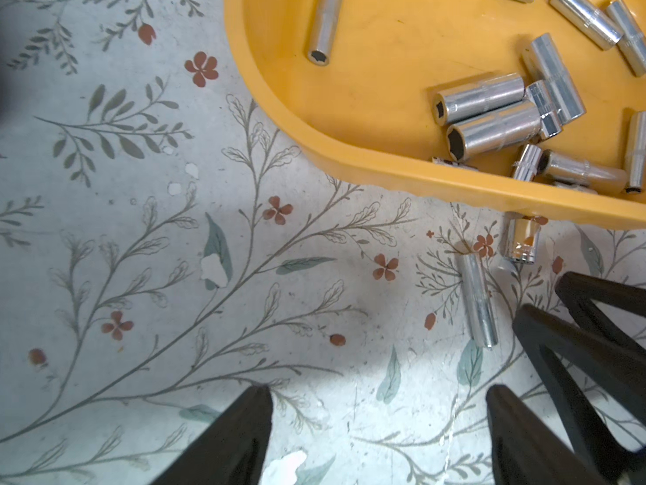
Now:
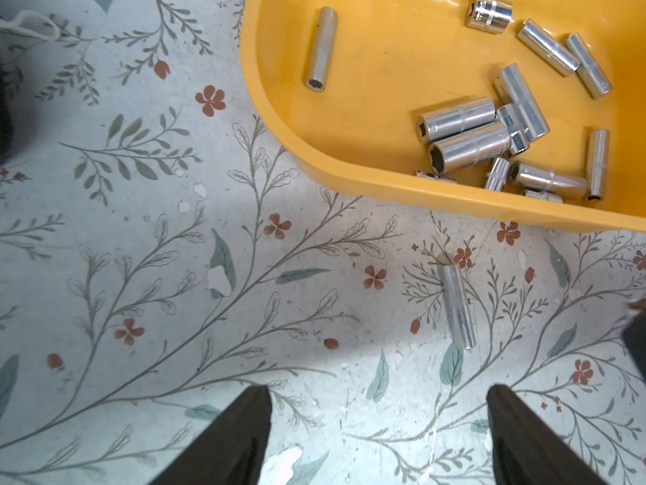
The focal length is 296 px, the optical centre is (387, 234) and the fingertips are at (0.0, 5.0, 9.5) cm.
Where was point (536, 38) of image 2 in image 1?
[572, 5]
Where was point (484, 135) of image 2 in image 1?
[511, 116]
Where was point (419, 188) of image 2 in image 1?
[434, 177]
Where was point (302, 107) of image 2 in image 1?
[302, 83]
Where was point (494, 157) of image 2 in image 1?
[522, 142]
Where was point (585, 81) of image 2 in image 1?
[627, 55]
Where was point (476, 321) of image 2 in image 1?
[498, 316]
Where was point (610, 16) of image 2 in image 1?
out of view
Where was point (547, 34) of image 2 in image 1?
[585, 0]
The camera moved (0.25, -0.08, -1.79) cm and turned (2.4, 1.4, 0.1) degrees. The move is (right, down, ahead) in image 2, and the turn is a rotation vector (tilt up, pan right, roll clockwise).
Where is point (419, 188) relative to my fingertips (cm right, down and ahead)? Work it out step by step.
In image 1: (434, 177)
Lens distortion: small
Without the rotation = (434, 177) rotated by (-2.4, -1.4, -0.1) degrees = (426, 190)
Parallax in x = 426 - 419 = 7 px, too small to triangulate
Estimated depth ≈ 11.9 cm
Right of the camera = (x - centre x) × depth / focal length = (419 - 387) × 11.9 / 296 = 1.3 cm
Down from the camera = (y - centre y) × depth / focal length = (188 - 234) × 11.9 / 296 = -1.8 cm
Offset = (right, down, depth) - fingertips = (1.3, -1.8, 11.9) - (0.0, 5.0, 9.5) = (1.3, -6.8, 2.4) cm
Between the fingers? no
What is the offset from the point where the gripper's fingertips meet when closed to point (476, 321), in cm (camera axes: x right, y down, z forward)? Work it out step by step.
In image 1: (498, 316)
Lens distortion: small
Without the rotation = (498, 316) rotated by (-2.4, -1.4, -0.1) degrees = (491, 329)
Parallax in x = 491 - 476 = 15 px
Pixels from centre = 491 - 387 = 104 px
Depth = (focal length × move right - pixels from centre × move ahead) / parallax = (296 × 0.25 - 104 × (-1.79)) / 15 = (74 - (-186.16)) / 15 = 260.16 / 15 = 17.3 cm
Right of the camera ≈ 5.2 cm
Down from the camera ≈ 4.8 cm
Offset = (right, down, depth) - fingertips = (5.2, 4.8, 17.3) - (0.0, 5.0, 9.5) = (5.2, -0.2, 7.8) cm
Between the fingers? no
